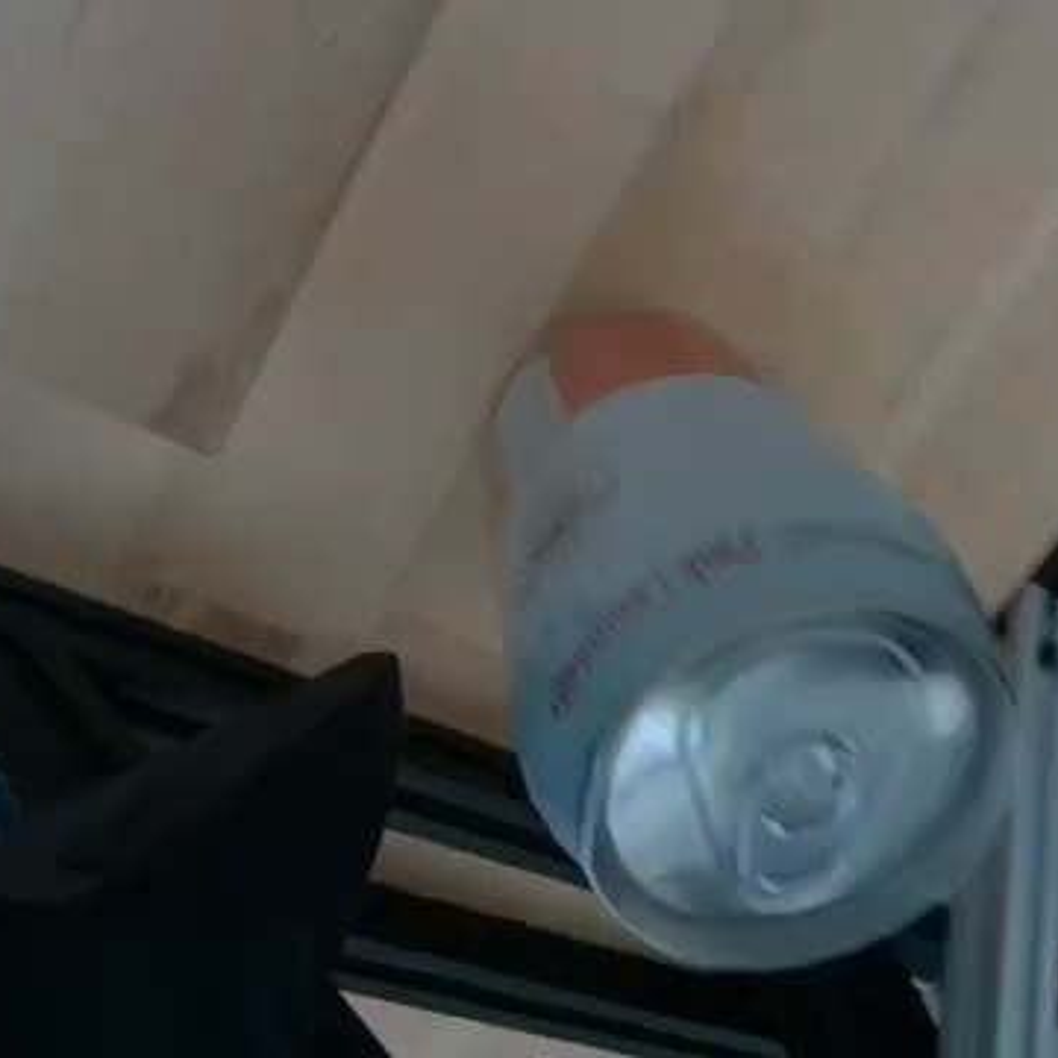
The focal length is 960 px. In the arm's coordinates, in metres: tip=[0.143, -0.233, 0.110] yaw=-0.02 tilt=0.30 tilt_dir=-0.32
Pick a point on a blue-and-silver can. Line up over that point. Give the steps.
Blue-and-silver can: pixel (712, 706)
Going straight down, the gripper lands at: (756, 696)
Gap right in the image ~ -0.005 m
Gap up in the image ~ 0.000 m
Image right, in the arm's axes = (cos(yaw), sin(yaw)) = (cos(-0.02), sin(-0.02)) = (1.000, -0.020)
Image up, in the arm's axes = (-sin(yaw), cos(yaw)) = (0.020, 1.000)
Move = gap right * image right + gap up * image up = -0.005 * (1.000, -0.020) + 0.000 * (0.020, 1.000) = (-0.005, 0.000) m
Target = tip + move = (0.143, -0.233) + (-0.005, 0.000) = (0.138, -0.233) m
Distance to move = sqrt((-0.005)**2 + 0.000**2) = 0.005 m
Already lined up (within 0.02 m)? 0.005 < 0.02, so yes
